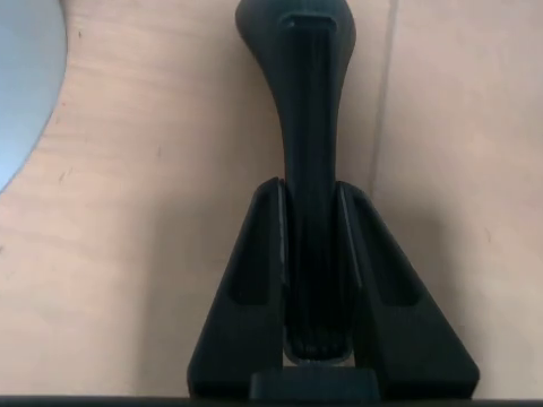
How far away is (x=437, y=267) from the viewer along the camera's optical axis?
156mm

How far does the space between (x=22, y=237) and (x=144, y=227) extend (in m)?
0.050

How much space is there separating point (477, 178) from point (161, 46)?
0.169 m

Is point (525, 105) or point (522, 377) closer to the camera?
point (522, 377)

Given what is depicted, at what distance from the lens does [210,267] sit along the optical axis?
0.512 ft

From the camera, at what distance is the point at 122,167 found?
0.171 meters

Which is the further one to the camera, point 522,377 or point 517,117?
point 517,117

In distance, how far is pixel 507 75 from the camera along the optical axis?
19.3cm

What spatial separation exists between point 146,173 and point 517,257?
16.8 centimetres

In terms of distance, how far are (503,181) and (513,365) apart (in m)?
0.081

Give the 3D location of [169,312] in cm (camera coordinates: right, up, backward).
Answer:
(-4.1, -4.4, -15.0)

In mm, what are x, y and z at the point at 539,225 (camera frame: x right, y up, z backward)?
(120, -10, -162)

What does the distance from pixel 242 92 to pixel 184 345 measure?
11.8 cm

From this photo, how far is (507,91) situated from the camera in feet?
0.622

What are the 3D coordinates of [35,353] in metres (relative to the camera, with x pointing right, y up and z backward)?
(-0.090, -0.057, -0.144)

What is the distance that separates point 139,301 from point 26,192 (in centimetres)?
7.1

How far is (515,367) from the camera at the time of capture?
141mm

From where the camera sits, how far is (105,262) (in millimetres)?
156

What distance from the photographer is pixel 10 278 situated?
6.03 inches

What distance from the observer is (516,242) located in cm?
16.0
